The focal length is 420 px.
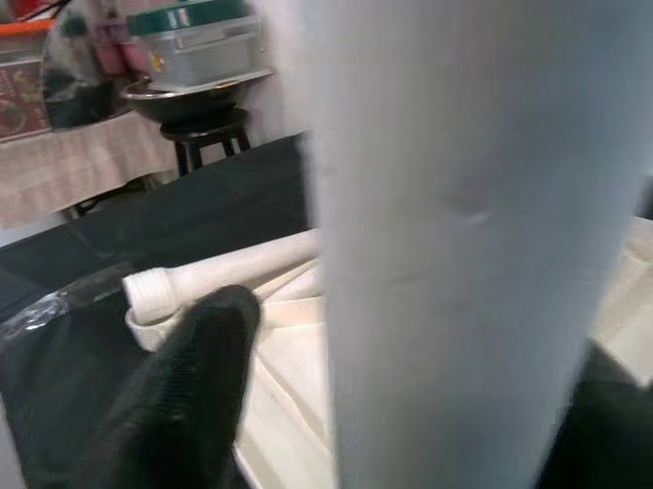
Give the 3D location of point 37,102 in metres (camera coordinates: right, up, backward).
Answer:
(-0.752, 0.373, -1.057)

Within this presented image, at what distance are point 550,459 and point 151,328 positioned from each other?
385mm

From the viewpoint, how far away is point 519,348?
2.44 inches

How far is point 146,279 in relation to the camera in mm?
388

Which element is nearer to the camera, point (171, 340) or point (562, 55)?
point (562, 55)

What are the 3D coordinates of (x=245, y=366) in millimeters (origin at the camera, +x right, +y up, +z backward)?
(-18, -26, -88)

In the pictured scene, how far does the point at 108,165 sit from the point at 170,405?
1304 mm

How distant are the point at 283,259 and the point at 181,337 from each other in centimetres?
36.7

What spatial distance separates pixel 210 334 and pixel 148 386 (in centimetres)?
1.6

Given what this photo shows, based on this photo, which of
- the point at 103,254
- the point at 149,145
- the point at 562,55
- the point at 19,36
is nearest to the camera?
the point at 562,55

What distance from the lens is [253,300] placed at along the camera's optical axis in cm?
10.4

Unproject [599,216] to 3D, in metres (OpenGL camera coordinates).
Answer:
(0.044, 0.005, -0.065)

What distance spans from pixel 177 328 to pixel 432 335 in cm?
5.2

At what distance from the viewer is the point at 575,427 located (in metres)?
0.061

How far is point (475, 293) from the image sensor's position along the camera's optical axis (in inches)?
2.44

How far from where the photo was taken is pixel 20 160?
105.5cm

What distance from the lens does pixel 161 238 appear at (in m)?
0.577

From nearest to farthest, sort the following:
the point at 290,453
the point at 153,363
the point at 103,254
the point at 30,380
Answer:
the point at 153,363 < the point at 290,453 < the point at 30,380 < the point at 103,254

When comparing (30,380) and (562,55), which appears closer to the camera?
(562,55)

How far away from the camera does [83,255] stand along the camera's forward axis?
56.2cm

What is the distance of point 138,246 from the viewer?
0.567 meters

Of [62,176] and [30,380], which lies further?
[62,176]

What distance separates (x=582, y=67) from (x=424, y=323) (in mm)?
41
